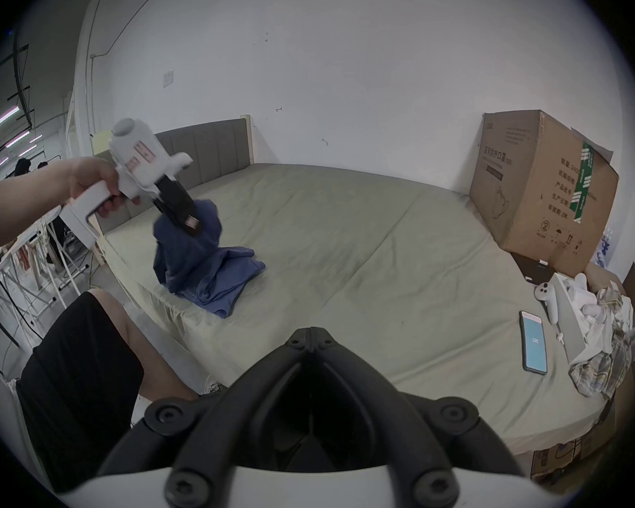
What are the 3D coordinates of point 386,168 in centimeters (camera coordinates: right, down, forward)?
(42.2, -50.9, 112.4)

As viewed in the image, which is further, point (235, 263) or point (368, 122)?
point (368, 122)

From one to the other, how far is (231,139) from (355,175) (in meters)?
0.854

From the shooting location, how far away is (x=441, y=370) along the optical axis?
262mm

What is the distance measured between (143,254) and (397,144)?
130.0 cm

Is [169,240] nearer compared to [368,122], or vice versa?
[169,240]

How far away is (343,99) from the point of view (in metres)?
0.980

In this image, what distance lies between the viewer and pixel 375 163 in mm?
1136

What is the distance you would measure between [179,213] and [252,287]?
207 mm

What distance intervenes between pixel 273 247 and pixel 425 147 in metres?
1.032

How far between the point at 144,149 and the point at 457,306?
621mm

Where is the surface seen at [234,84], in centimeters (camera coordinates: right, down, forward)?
(-61.5, -127.0, 110.6)

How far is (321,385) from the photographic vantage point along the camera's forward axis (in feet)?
0.265

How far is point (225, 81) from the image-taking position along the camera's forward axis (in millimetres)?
1106

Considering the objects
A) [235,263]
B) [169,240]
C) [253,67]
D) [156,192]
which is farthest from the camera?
[253,67]

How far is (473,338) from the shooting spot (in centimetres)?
29.9

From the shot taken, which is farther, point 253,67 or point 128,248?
point 253,67

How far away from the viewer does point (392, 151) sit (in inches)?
41.53

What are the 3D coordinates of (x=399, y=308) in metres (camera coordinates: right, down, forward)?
(0.157, 0.105, 0.369)

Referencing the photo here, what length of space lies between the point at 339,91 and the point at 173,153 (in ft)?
3.278

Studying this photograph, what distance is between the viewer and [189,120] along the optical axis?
1410mm

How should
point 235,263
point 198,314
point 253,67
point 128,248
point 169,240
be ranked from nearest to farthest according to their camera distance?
1. point 169,240
2. point 198,314
3. point 235,263
4. point 128,248
5. point 253,67

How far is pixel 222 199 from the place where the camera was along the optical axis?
2.636 ft
